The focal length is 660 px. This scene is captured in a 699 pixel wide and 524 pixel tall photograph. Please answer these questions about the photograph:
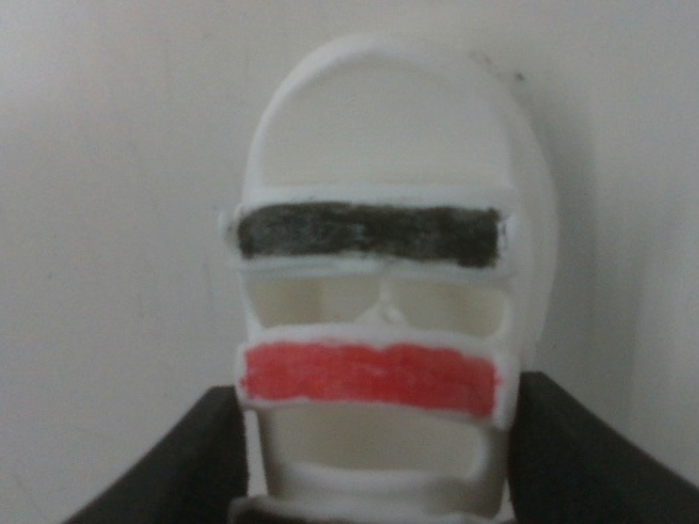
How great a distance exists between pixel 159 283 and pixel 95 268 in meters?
0.015

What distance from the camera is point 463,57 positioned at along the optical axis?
0.110 m

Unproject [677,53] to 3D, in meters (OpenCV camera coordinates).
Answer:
(0.055, -0.035, 0.109)

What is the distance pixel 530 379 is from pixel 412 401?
28mm

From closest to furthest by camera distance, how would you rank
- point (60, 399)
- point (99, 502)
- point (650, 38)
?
point (99, 502) < point (650, 38) < point (60, 399)

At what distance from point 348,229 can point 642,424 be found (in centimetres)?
8.0

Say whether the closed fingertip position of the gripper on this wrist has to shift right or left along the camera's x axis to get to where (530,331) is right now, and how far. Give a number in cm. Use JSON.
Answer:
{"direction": "right", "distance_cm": 2.9}

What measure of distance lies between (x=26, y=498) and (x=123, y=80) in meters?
0.111

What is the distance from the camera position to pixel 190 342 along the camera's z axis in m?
0.146

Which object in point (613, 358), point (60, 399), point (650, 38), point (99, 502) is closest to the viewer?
point (99, 502)

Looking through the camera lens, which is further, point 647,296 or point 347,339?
point 647,296

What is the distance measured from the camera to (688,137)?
11.3cm

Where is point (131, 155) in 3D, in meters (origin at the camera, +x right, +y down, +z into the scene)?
(-0.044, -0.021, 0.134)

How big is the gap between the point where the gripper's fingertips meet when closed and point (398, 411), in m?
0.026

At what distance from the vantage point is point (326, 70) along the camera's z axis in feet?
0.338

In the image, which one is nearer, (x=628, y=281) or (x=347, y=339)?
(x=347, y=339)

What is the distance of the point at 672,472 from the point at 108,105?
0.378ft

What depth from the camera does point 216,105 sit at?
12.7 centimetres

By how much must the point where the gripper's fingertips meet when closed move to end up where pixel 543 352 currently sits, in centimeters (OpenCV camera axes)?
(3.3, -1.3, 1.3)

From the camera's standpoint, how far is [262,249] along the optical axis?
0.323ft

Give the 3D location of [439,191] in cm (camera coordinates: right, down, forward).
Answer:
(1.3, -1.0, 9.7)

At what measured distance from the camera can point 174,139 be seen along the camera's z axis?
0.131 metres

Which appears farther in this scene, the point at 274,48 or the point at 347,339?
the point at 274,48

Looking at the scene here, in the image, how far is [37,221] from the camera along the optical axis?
0.143 metres

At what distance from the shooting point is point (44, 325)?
0.151 meters

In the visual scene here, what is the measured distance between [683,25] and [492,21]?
31 mm

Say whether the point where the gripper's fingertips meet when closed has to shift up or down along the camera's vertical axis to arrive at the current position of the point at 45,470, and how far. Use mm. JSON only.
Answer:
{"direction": "down", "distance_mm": 21}
